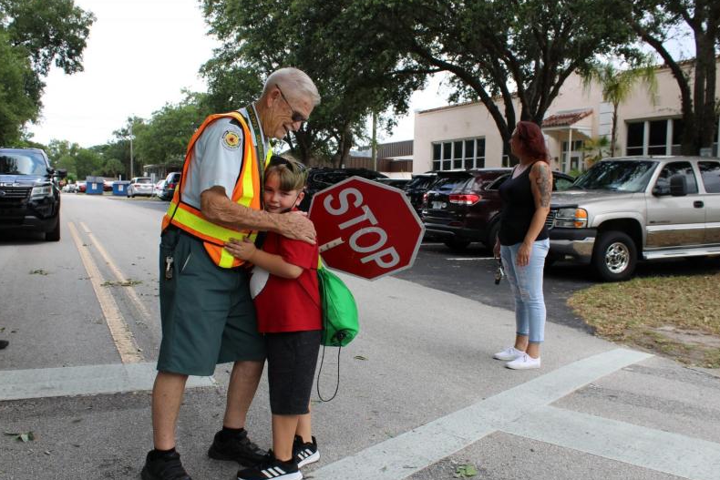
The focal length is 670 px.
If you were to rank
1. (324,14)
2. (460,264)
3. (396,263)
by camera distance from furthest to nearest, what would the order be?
(324,14) > (460,264) > (396,263)

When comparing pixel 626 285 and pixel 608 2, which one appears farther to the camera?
pixel 608 2

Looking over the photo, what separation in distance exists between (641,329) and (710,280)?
4.01m

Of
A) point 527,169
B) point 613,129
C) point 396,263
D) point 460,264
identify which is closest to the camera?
point 396,263

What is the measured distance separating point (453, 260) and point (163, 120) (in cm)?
6603

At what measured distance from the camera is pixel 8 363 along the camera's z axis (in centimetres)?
505

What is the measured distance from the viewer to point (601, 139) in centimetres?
2479

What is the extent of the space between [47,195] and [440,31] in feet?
34.4

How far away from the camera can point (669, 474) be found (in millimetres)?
3518

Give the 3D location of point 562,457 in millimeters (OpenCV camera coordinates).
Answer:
(1103, 1186, 3683)

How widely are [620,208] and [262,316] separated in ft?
27.4

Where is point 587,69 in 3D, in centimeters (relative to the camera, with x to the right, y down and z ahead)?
(636, -477, 1917)

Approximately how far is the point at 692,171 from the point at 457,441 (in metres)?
8.99

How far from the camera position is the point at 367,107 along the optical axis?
24.4 metres

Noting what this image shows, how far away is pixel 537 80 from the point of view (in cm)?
1898

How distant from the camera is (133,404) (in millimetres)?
4231

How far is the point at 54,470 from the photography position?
327cm

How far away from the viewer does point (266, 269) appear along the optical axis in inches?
120

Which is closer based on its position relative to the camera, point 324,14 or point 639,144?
point 324,14

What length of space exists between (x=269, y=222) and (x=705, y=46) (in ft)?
45.3

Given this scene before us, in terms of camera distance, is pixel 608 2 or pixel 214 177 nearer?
pixel 214 177

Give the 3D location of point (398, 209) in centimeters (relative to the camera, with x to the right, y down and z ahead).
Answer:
(19, -15, 342)

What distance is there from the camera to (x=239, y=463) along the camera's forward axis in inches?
135
